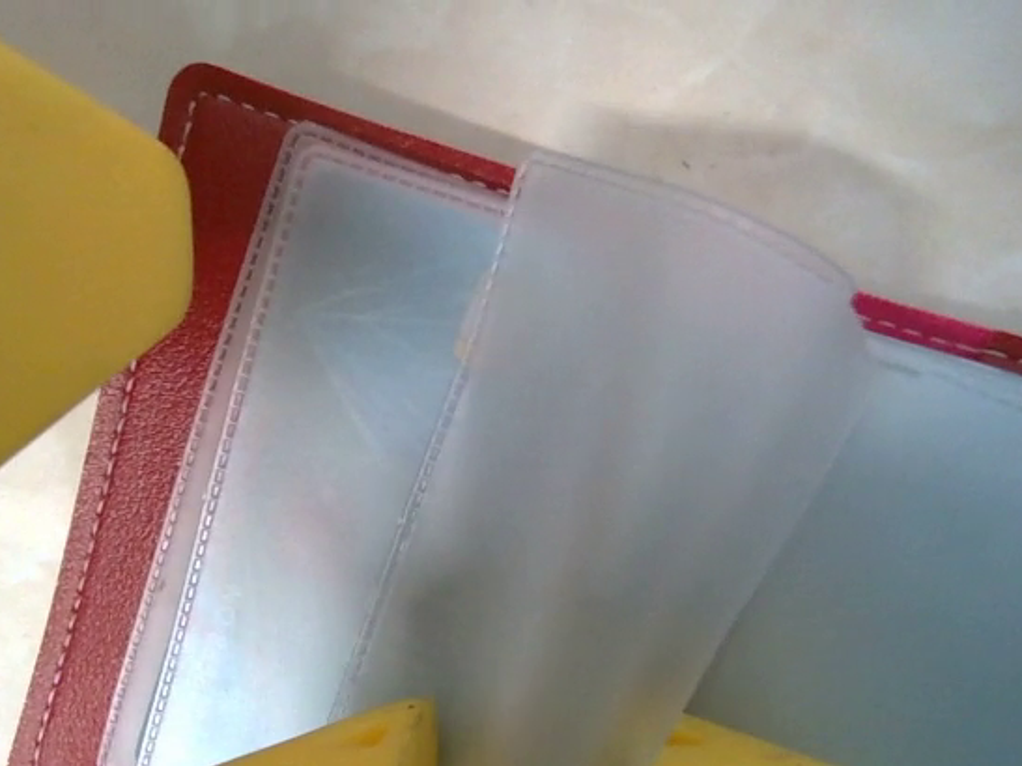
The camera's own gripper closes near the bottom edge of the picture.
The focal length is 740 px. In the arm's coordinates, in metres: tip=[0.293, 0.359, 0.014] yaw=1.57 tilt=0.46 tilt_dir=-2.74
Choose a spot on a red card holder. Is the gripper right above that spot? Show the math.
Red card holder: at (225, 122)
Where the gripper would land: (519, 734)
Gap right in the image ~ -0.041 m
Gap up in the image ~ 0.082 m
Image right, in the arm's axes = (cos(yaw), sin(yaw)) = (cos(1.57), sin(1.57)) = (0.001, 1.000)
Image up, in the arm's axes = (-sin(yaw), cos(yaw)) = (-1.000, 0.001)
Move = gap right * image right + gap up * image up = -0.041 * (0.001, 1.000) + 0.082 * (-1.000, 0.001) = (-0.082, -0.041) m
New position = tip + move = (0.293, 0.359) + (-0.082, -0.041) = (0.211, 0.318) m
Distance to move = sqrt((-0.082)**2 + (-0.041)**2) = 0.092 m
Lined up (within 0.02 m)? 0.092 >= 0.02, so no
